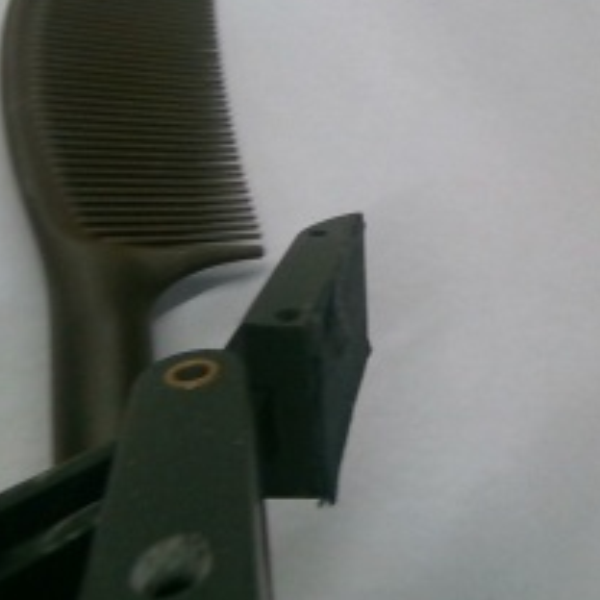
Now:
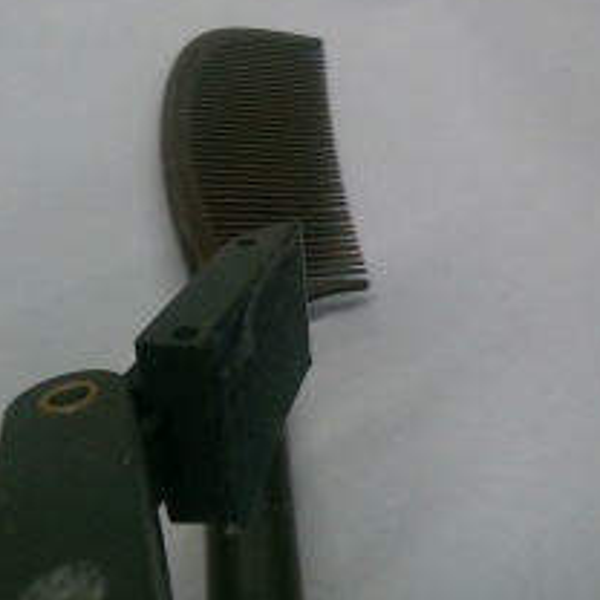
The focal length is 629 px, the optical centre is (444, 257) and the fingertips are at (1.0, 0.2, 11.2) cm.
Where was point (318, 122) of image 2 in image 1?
[205, 60]
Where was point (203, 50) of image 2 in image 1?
out of view
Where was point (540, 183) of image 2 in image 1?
[460, 137]
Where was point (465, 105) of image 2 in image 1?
[376, 46]
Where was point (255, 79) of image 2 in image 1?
[126, 6]
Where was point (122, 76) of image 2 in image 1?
out of view
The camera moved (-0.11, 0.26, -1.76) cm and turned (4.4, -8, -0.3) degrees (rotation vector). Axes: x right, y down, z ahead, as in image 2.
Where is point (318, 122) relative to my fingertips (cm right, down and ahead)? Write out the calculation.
Match in image 1: (205, 60)
Lens distortion: small, but the point shifts too little to triangulate reliably
Estimated depth ≈ 20.8 cm
Right of the camera = (x − centre x) × depth ÷ focal length = (318 − 444) × 20.8 ÷ 629 = -4.2 cm
Down from the camera = (y − centre y) × depth ÷ focal length = (122 − 257) × 20.8 ÷ 629 = -4.5 cm
Offset = (right, down, depth) − fingertips = (-4.2, -4.5, 20.8) − (1.0, 0.2, 11.2) = (-5.2, -4.7, 9.6) cm
If I closed now, would that point be between the fingertips? no
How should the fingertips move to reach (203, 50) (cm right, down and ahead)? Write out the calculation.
Match in image 1: out of view, so can't triangulate
Estimated depth ≈ 20.7 cm
Right of the camera = (x − centre x) × depth ÷ focal length = (203 − 444) × 20.7 ÷ 629 = -7.9 cm
Down from the camera = (y − centre y) × depth ÷ focal length = (50 − 257) × 20.7 ÷ 629 = -6.8 cm
Offset = (right, down, depth) − fingertips = (-7.9, -6.8, 20.7) − (1.0, 0.2, 11.2) = (-8.9, -7.0, 9.5) cm
If I closed now, would that point be between the fingertips? no
